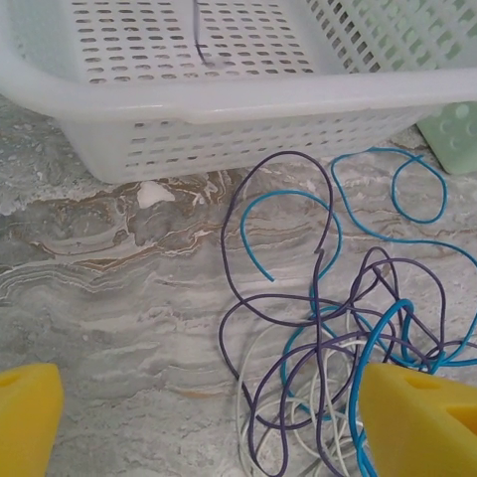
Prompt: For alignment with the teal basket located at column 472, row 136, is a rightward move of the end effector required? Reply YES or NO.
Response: YES

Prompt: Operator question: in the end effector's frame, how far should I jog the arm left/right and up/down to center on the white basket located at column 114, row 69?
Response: Shift 6.4 centimetres to the left and 6.2 centimetres up.

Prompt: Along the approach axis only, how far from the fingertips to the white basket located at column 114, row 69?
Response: 21.4 centimetres more.

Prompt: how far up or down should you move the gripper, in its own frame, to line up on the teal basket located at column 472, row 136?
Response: The gripper's vertical error to the teal basket located at column 472, row 136, expressed in its own frame, is 2.2 centimetres up.

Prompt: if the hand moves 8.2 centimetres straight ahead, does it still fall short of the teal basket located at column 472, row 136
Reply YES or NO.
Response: YES

